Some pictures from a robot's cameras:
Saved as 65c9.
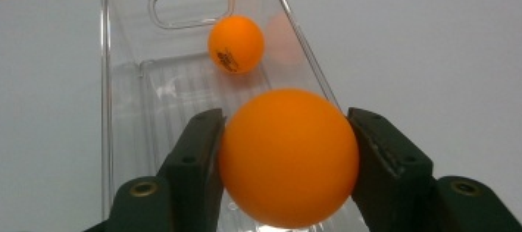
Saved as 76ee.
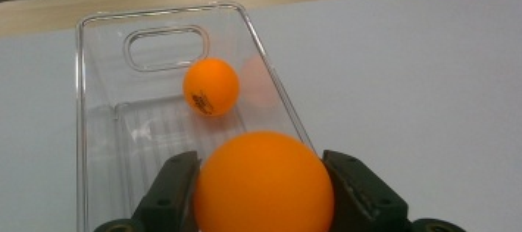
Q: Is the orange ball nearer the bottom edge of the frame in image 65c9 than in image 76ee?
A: no
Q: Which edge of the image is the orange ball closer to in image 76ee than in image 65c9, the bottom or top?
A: bottom
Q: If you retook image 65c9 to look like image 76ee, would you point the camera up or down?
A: up
